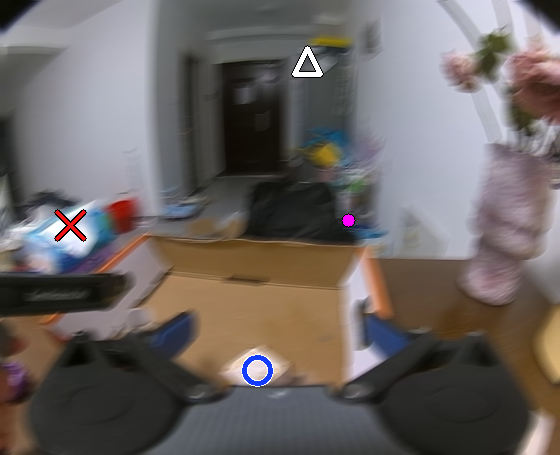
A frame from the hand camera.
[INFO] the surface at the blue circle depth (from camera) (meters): 0.21
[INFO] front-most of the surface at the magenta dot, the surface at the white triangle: surface at the magenta dot
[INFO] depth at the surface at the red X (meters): 0.29
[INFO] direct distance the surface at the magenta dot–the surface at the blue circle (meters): 1.77
